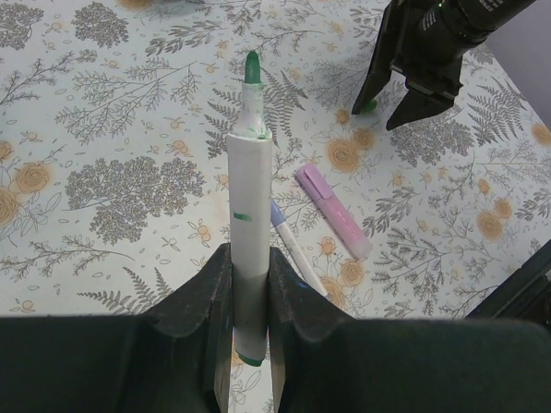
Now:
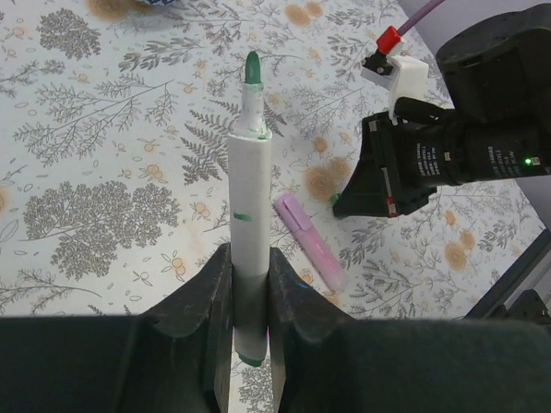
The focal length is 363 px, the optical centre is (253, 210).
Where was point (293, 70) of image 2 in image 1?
[315, 45]
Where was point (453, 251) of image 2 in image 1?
[487, 220]
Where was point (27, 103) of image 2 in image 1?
[65, 90]
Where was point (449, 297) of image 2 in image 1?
[482, 267]
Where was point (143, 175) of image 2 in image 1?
[170, 150]
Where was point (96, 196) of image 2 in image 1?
[128, 170]
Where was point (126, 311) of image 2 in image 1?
[156, 274]
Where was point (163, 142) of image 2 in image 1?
[188, 119]
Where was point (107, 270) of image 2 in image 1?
[139, 236]
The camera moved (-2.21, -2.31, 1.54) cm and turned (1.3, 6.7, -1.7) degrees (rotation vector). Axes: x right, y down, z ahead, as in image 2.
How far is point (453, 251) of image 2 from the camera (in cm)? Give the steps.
Match in image 1: (487, 220)
Lens distortion: small
With the camera's turn undone = (487, 220) rotated by (-1.3, -6.7, 1.7) degrees = (431, 233)
Shift in x = 431 - 453 = -22 px
Pixels from centre = 431 - 253 = 178 px
Depth = (focal length · move right - pixels from centre · move ahead) / shift = (363 · (-2.21) - 178 · 1.54) / (-22) = (-802.23 - 274.12) / (-22) = -1076.35 / (-22) = 48.9 cm
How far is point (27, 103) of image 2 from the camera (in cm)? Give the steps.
Match in image 1: (65, 90)
Lens distortion: small
With the camera's turn undone = (65, 90) rotated by (-1.3, -6.7, 1.7) degrees = (13, 84)
Shift in y = 84 - 103 = -19 px
Pixels from centre = 84 - 210 = -126 px
Depth = (focal length · move down - pixels from centre · move ahead) / shift = (363 · (-2.31) - (-126) · 1.54) / (-19) = (-838.53 - (-194.04)) / (-19) = -644.49 / (-19) = 33.9 cm
